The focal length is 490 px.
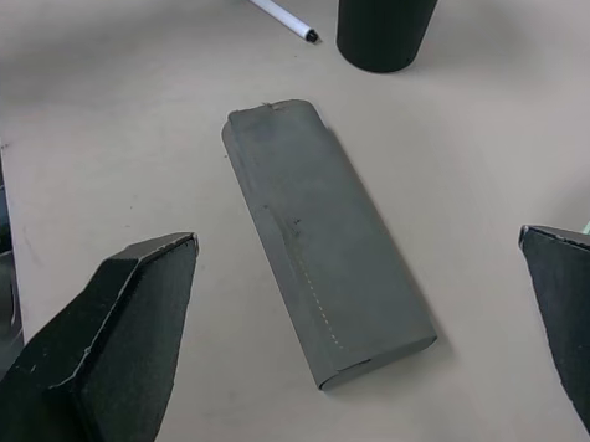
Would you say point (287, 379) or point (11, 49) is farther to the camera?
point (11, 49)

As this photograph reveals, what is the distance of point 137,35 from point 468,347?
0.961ft

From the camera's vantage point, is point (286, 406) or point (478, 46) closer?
point (286, 406)

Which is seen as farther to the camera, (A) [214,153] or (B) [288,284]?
(A) [214,153]

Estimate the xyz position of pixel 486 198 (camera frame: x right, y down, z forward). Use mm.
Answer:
(111, -13, 281)

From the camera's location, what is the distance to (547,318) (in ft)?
0.307

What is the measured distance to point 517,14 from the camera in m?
0.369

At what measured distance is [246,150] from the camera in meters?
0.263

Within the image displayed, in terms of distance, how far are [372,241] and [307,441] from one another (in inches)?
3.69

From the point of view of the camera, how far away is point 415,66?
334 mm

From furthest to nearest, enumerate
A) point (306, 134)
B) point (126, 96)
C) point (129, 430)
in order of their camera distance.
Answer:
point (126, 96) > point (306, 134) > point (129, 430)

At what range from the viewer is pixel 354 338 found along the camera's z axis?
0.697 ft

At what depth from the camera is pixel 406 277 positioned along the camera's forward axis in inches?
9.29

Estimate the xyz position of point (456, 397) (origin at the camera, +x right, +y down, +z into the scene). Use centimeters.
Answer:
(7.4, 8.1, 22.7)

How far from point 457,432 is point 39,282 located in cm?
21.1

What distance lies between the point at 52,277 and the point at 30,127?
105 millimetres

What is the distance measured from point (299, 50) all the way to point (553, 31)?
0.196m

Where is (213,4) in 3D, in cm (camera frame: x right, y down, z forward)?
(-6.2, -16.3, 36.1)

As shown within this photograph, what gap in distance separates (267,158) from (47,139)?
13.8cm

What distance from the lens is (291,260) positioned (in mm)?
231

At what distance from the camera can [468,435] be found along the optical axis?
0.219 m

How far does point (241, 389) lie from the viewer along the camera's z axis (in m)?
0.225

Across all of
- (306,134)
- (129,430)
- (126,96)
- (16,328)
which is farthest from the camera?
(16,328)
